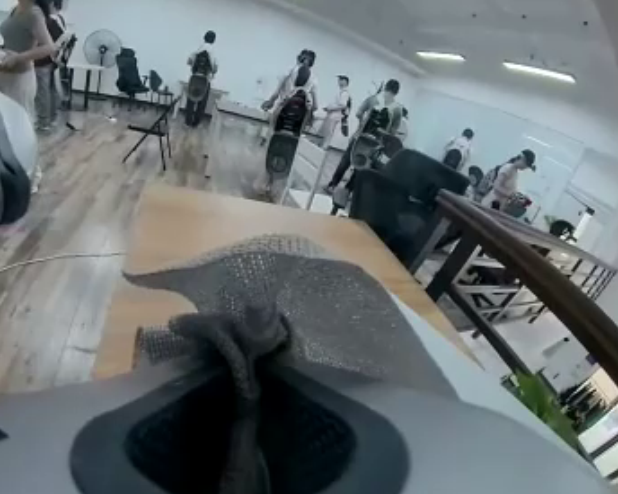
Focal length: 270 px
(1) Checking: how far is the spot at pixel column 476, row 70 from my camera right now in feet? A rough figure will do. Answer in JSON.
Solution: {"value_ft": 15}
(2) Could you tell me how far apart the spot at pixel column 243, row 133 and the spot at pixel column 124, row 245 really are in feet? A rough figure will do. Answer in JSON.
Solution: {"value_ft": 13}
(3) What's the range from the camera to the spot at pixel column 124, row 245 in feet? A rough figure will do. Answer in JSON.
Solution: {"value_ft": 5}
